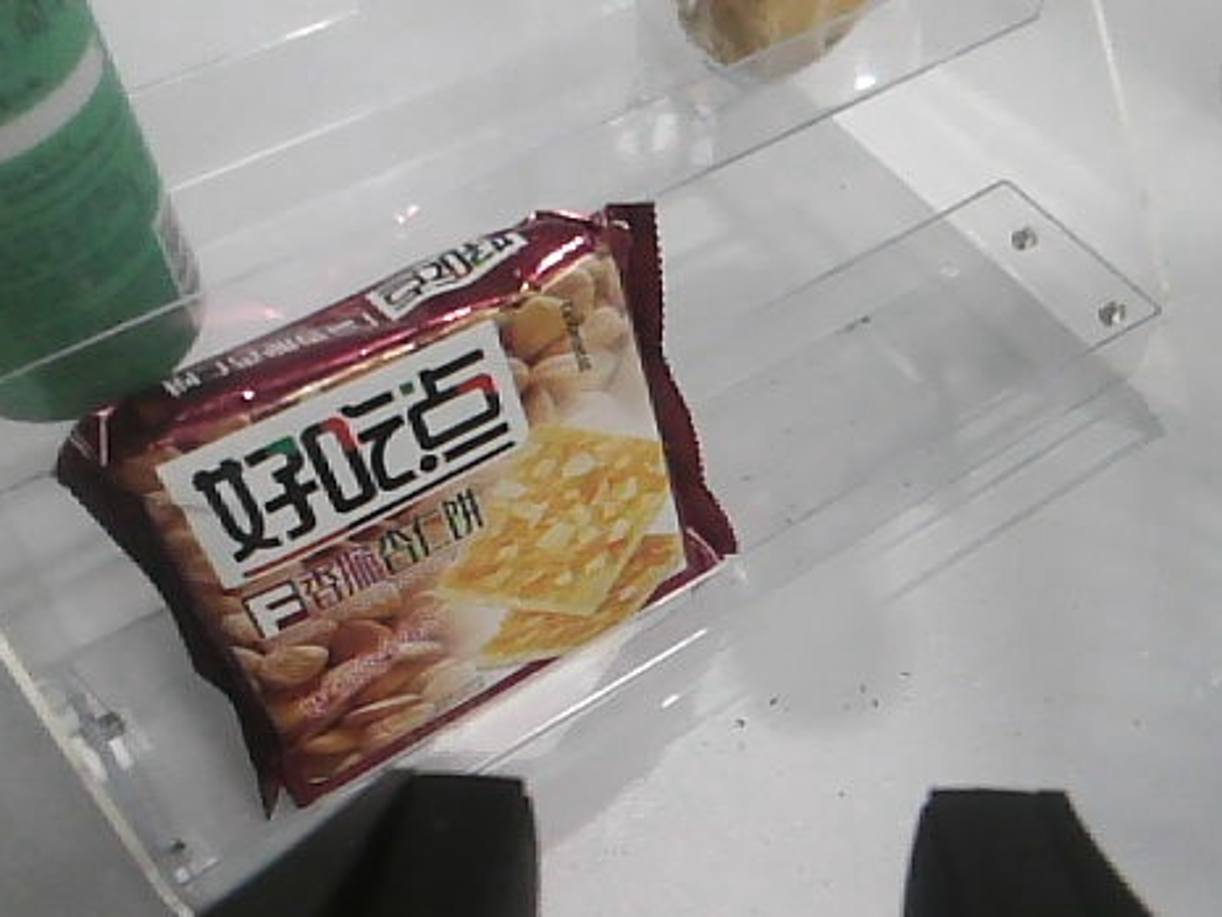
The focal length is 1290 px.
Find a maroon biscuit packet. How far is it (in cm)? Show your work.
Position in the image: (387, 505)
Edge pixels: (177, 619), (668, 374)
Span in the image = sqrt((668 - 177)^2 + (619 - 374)^2) = 549 px
Actual span: about 13.3 cm
Distance from the camera = focal length * actual span / span in the image = 1290 * 13.3 / 549 = 31.3 cm
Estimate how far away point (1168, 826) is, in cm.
36.5
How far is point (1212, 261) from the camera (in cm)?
48.9
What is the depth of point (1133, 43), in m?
0.56
